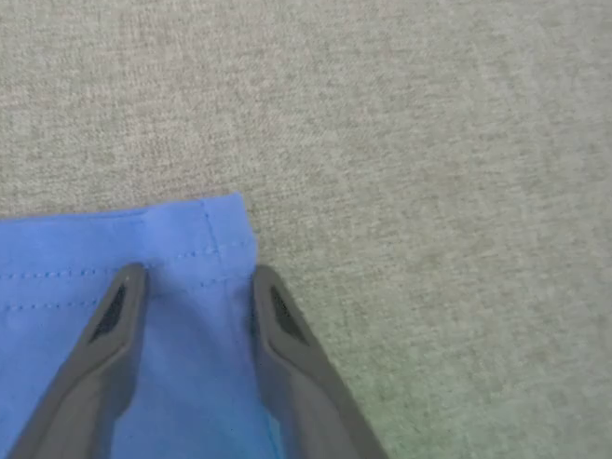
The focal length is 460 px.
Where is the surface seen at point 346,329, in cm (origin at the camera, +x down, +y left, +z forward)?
(2.6, -1.0, 12.5)

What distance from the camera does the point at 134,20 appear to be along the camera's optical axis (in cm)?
13.6

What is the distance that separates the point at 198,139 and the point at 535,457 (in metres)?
0.121

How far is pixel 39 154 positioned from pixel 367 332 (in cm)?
10.4

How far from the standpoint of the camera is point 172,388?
3.99 inches

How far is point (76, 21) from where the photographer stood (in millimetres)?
131

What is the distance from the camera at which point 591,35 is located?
0.551ft

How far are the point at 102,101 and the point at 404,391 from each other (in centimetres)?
11.6

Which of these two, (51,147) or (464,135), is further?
(464,135)

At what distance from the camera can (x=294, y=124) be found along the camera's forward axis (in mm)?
138

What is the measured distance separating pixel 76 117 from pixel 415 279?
4.22 inches

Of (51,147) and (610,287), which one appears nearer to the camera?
(51,147)

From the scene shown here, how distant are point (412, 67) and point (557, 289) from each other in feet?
0.247

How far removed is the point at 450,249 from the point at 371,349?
36 millimetres

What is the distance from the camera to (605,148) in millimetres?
157

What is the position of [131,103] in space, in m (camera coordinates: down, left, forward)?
(-0.038, 0.052, 0.130)

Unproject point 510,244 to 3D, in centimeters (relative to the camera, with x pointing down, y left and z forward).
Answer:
(0.4, -5.5, 14.3)

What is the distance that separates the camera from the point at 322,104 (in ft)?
0.465

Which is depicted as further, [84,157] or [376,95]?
[376,95]

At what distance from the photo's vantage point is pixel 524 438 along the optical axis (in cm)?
13.0

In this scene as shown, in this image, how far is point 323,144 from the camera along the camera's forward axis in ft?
0.454
